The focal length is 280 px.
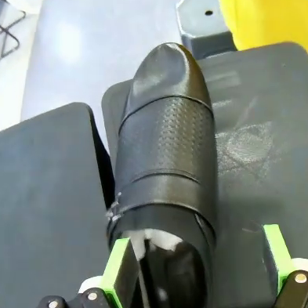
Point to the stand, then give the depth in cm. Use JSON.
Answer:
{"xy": [278, 150], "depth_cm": 24.1}

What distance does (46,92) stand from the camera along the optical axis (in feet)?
5.979

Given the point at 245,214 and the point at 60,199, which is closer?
the point at 245,214

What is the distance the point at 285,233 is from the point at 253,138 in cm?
9.4

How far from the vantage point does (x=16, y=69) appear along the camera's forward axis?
198.3 centimetres

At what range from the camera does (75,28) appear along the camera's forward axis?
1.968 metres

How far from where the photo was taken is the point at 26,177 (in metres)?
0.303

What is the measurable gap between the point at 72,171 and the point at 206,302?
188 mm

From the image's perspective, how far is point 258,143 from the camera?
0.807 ft

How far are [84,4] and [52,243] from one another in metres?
2.236

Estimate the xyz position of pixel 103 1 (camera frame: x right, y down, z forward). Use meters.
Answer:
(-0.430, -1.186, 1.989)

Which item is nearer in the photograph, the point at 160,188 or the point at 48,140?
the point at 160,188

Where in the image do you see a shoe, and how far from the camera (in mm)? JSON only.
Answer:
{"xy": [164, 166], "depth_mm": 180}

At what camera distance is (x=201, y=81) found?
22.8cm

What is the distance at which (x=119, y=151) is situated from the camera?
0.220 metres

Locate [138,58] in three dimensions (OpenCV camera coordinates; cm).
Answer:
(-10.7, -58.6, 168.9)

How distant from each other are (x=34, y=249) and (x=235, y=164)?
0.788 ft

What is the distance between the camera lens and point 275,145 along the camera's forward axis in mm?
242

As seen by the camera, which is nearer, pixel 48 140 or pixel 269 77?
pixel 269 77
